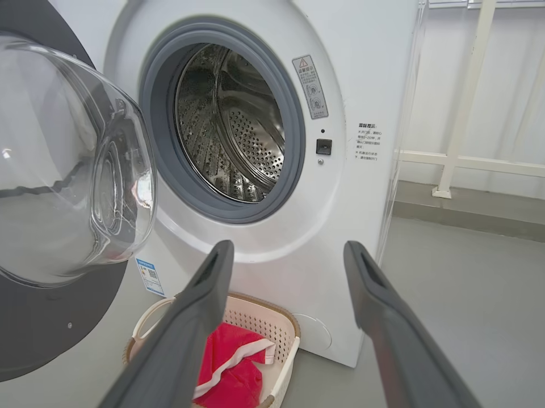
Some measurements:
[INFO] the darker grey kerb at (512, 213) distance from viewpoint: 1.03 metres.
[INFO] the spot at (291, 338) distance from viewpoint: 0.50 metres.
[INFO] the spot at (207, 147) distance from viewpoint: 0.76 metres.
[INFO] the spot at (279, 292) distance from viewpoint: 0.53 metres.
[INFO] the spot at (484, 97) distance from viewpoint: 1.00 metres.
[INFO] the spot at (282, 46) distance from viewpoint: 0.36 metres.
